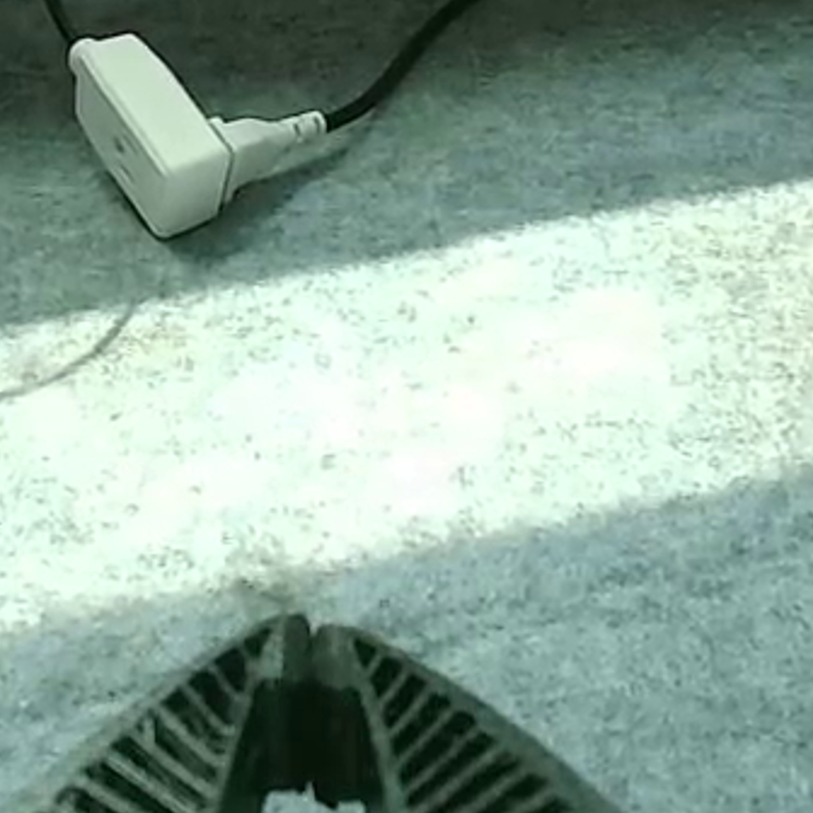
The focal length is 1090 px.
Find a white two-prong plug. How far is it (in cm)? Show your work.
Pixel: (177, 160)
Endpoints: (131, 34), (244, 183)
Size in pixels = √((244 − 131)² + (183 − 34)²) = 187 px
Real size ≈ 4.9 cm
Depth = focal length × real size / size in pixels = 1090 × 4.9 / 187 = 28.6 cm
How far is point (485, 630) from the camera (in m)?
0.218
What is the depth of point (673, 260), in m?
0.295
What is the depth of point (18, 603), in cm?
22.3
